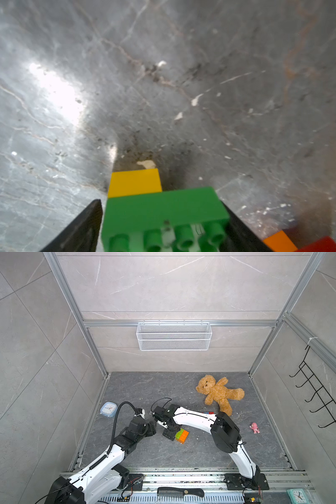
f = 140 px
The yellow brick at (135, 183) is at a depth of 82 mm.
Between point (286, 147) and point (115, 9), the one lying at greater depth is point (286, 147).
Between point (234, 178) and point (217, 116), the greater distance from the camera belongs to point (234, 178).
Measured from the camera, point (268, 79) is 89 mm away.
In camera coordinates, point (284, 205) has a depth of 156 mm.
